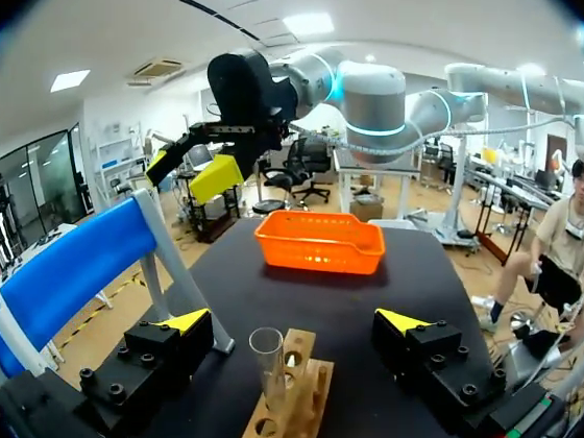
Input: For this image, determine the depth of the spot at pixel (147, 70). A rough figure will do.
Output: Approx. 100 in
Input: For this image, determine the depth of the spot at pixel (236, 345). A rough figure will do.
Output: Approx. 13 in
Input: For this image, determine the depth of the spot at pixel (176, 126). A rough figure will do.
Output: Approx. 192 in
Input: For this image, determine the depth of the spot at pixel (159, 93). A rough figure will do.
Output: Approx. 160 in
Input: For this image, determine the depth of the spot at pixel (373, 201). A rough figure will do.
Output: Approx. 86 in
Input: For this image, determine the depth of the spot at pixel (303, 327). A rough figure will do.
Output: Approx. 14 in
